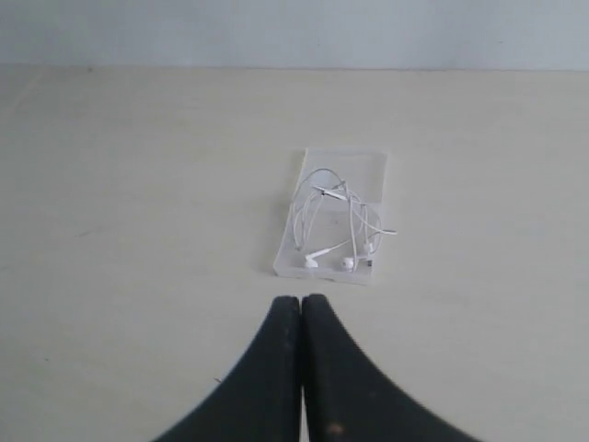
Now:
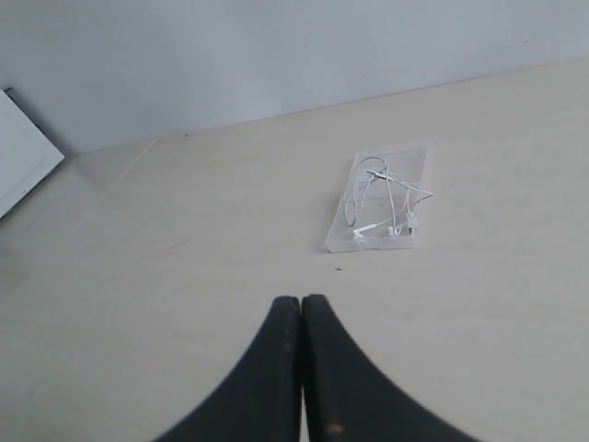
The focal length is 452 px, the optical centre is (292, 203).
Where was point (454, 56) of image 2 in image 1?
[422, 47]
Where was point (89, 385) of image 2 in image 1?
out of view
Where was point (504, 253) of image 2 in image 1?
[465, 311]
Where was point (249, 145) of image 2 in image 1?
[176, 106]
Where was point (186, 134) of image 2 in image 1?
[92, 70]
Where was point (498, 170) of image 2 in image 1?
[461, 203]
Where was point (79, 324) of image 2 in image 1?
out of view
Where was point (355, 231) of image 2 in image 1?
[308, 257]
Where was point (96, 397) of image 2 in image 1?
out of view
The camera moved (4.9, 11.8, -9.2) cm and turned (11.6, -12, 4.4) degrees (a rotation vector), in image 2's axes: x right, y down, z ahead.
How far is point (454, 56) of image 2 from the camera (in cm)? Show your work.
Match in image 1: (422, 47)
Lens distortion: small
Corrected for the turn = (422, 47) rotated by (-11.6, 12, -4.4) degrees = (513, 122)
Disparity in y = 122 − 56 = 66 px
Pixels from centre = 122 − 203 = -81 px
Depth = (focal length × move down − pixels from centre × move ahead) ÷ disparity = (452 × 11.8 − (-81) × (-9.2)) ÷ 66 = (5333.6 − 745.2) ÷ 66 = 4588.4 ÷ 66 = 69.5 cm
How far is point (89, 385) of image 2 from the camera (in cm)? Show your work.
Match in image 1: out of view, so can't triangulate
Estimated depth ≈ 58.7 cm
